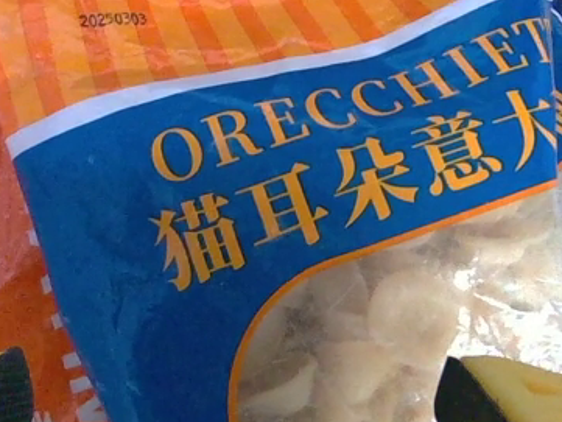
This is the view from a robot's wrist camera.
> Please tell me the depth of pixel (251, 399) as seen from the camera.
12.3 centimeters.
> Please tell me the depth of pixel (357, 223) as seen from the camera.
12.3 centimeters.
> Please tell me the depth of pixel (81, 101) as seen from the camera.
12.7 centimeters.
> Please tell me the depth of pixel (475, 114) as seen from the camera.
12.8 centimeters.
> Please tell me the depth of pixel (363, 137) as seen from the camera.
12.5 centimeters.
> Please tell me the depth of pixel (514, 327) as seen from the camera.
12.8 centimeters.
